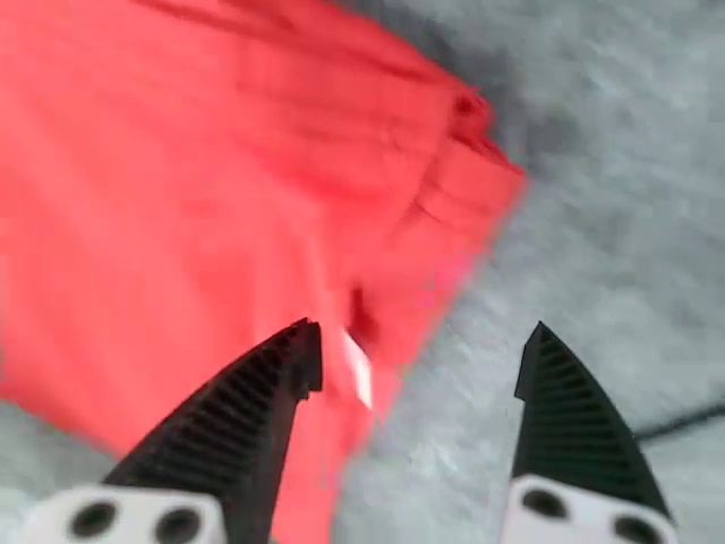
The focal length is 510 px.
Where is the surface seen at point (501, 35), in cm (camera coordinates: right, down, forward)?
(3.8, -6.0, 13.6)

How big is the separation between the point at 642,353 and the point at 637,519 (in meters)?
0.107

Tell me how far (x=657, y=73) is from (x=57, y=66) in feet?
0.578

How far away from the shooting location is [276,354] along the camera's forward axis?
0.377ft

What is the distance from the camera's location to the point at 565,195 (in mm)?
149

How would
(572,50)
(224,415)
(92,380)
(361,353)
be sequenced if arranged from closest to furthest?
1. (224,415)
2. (572,50)
3. (361,353)
4. (92,380)

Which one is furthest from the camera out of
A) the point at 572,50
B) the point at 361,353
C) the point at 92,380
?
the point at 92,380

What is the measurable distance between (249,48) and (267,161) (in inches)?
1.29

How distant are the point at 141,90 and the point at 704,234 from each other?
0.173m

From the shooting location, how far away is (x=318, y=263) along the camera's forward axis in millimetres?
170

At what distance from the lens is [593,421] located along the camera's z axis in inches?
3.52

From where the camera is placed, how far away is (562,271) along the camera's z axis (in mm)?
158

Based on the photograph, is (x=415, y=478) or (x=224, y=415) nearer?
(x=224, y=415)

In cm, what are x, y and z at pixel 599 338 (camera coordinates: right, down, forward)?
(7.8, 2.4, 16.5)

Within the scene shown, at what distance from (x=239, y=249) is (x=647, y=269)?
0.129 m

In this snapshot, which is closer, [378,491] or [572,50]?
[572,50]

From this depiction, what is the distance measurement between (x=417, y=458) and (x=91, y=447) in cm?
15.3

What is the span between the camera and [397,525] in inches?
8.65

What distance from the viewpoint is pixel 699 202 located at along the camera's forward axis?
0.143m

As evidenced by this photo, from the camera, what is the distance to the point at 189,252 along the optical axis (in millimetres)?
182

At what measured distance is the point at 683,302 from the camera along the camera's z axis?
155 millimetres

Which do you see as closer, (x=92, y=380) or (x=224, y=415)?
(x=224, y=415)

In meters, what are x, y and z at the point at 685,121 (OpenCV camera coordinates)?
(0.087, -0.037, 0.135)
